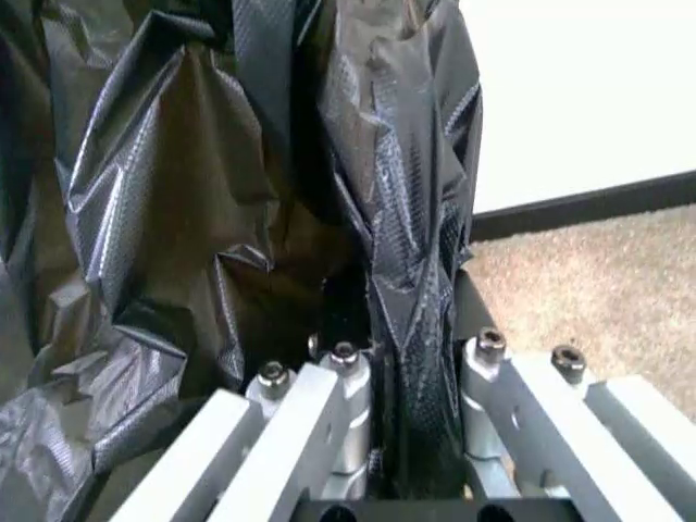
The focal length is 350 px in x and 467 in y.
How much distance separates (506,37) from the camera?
407 millimetres

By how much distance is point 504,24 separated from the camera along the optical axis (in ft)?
1.31
